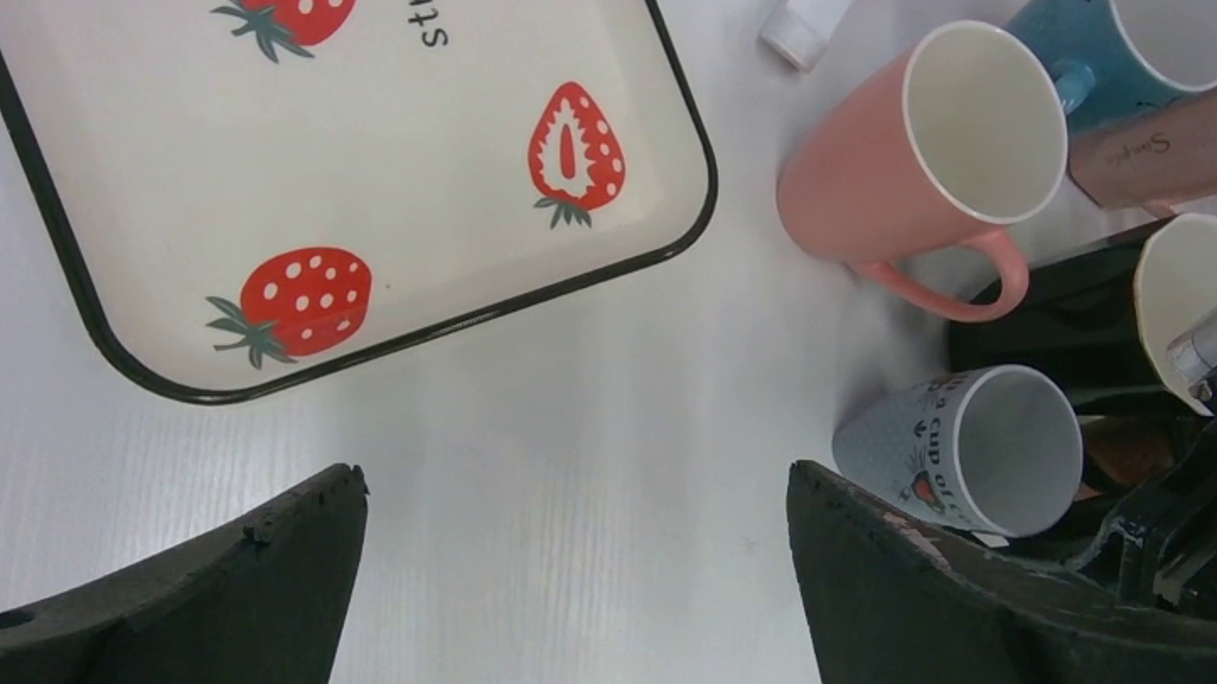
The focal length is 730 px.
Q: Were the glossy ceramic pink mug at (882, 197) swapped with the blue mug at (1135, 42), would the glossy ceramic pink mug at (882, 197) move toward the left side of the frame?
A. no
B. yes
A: A
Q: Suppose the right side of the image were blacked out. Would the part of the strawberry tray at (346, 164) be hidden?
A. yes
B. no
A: B
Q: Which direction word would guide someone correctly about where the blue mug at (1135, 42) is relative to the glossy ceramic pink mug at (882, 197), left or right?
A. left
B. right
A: B
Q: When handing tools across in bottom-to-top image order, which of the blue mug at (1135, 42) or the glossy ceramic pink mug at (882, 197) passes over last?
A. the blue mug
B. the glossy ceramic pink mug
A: A
